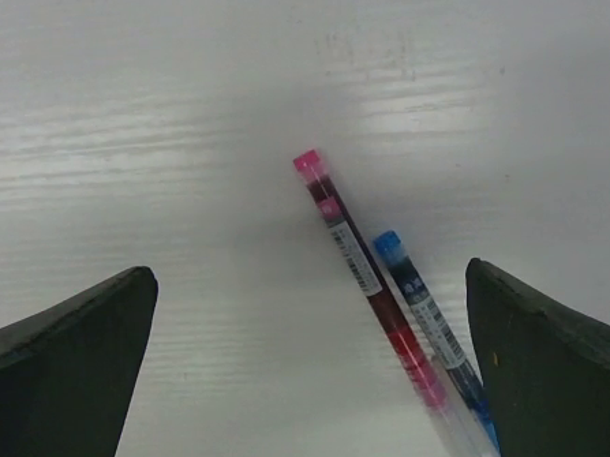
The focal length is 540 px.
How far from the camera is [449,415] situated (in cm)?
21.6

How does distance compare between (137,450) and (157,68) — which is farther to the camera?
(137,450)

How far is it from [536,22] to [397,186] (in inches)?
3.05

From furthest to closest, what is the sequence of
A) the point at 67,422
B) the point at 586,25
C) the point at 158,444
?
the point at 158,444 > the point at 586,25 > the point at 67,422

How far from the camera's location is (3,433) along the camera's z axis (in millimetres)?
83

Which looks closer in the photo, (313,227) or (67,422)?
(67,422)

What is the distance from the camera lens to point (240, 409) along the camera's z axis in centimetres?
22.0

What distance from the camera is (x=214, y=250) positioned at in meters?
0.21

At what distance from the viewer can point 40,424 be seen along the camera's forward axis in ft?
0.31

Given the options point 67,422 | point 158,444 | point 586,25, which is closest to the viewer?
point 67,422

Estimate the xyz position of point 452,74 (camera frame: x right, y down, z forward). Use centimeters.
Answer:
(5.4, -5.6, 19.2)

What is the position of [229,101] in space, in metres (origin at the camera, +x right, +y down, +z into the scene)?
(-0.027, -0.047, 0.198)

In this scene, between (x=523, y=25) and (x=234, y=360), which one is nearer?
(x=523, y=25)

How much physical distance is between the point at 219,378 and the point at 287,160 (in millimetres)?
91

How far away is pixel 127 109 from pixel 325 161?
76 mm

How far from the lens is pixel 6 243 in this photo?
21.2 centimetres

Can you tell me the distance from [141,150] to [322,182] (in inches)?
2.71

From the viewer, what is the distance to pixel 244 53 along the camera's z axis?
19.4 centimetres

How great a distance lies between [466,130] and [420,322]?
0.07 m

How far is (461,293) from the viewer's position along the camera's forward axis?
0.21 m

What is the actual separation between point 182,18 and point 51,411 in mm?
145

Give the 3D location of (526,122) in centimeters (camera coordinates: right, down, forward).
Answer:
(8.2, -3.9, 19.4)

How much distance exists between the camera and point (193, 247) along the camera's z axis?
208 mm
